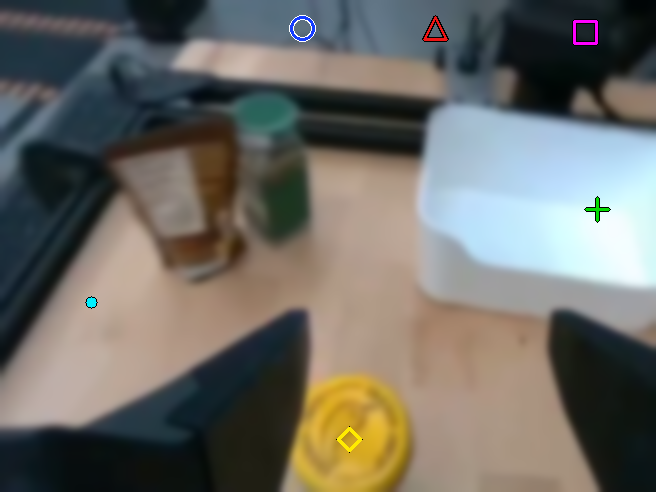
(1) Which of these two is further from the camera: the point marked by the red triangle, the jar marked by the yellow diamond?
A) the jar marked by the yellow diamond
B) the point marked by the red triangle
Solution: B)
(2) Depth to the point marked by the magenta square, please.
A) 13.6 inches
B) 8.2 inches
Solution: A)
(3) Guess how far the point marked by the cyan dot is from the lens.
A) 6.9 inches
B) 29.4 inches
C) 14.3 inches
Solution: C)
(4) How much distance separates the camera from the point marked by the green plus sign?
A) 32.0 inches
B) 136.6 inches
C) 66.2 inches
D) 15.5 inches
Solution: D)
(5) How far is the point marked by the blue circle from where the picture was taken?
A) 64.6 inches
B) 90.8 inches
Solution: B)
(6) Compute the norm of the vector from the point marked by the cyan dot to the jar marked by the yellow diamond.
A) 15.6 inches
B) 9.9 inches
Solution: B)
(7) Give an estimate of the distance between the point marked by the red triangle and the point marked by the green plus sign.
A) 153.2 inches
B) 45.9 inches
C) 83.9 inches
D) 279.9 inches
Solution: C)
